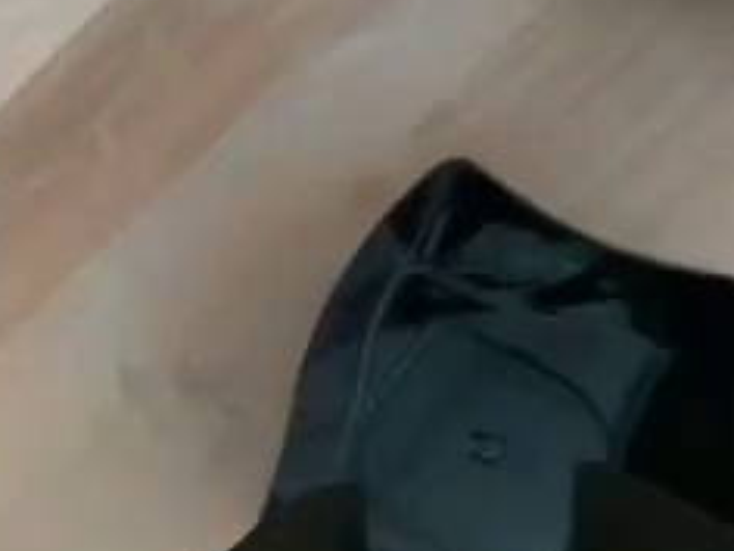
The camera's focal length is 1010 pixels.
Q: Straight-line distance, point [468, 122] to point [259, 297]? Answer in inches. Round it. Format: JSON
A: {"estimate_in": 2}
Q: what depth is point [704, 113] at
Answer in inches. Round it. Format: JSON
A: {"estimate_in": 7}
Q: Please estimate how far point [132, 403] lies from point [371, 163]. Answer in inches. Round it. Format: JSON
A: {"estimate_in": 2}
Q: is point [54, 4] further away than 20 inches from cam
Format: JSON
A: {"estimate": false}
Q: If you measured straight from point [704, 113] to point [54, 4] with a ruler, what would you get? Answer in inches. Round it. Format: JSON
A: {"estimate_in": 4}
